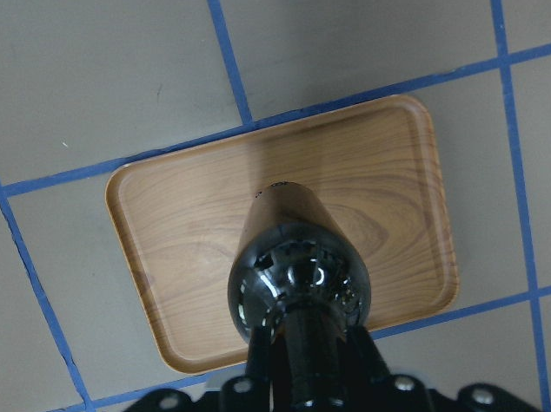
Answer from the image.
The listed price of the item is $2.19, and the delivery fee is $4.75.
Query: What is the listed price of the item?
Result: $2.19
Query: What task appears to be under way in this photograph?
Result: The gripper appears to be picking up or setting down a shiny, dark, rounded object at the tray.
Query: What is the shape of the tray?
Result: Rectangular with rounded corners
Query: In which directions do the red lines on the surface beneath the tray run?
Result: The lines on the surface are blue, not red, and they run in two crossing directions.
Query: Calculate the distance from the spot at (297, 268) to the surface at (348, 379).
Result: approx 6.8 centimeters
